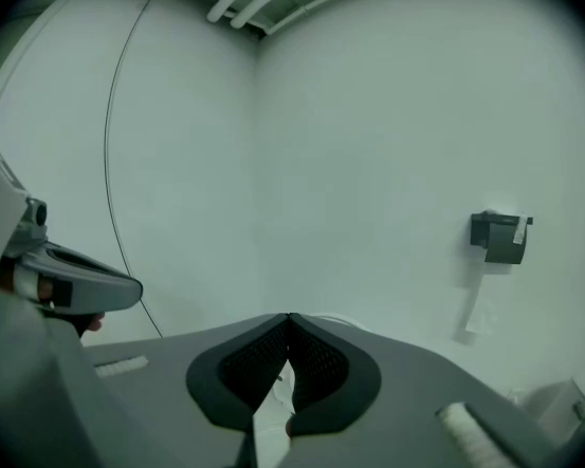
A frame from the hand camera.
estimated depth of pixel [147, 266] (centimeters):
53.2
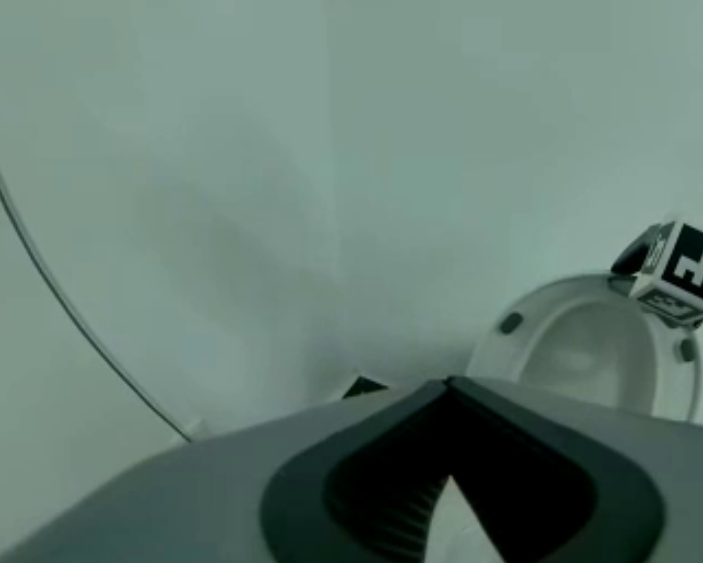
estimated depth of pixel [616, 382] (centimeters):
38.9
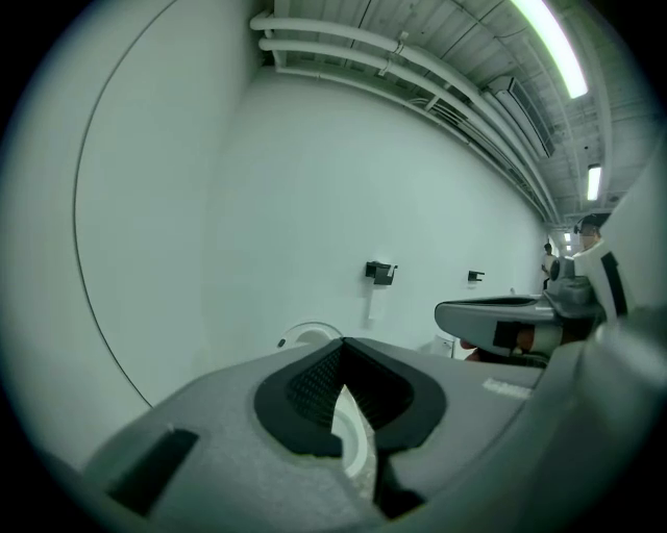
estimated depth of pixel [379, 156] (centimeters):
96.9
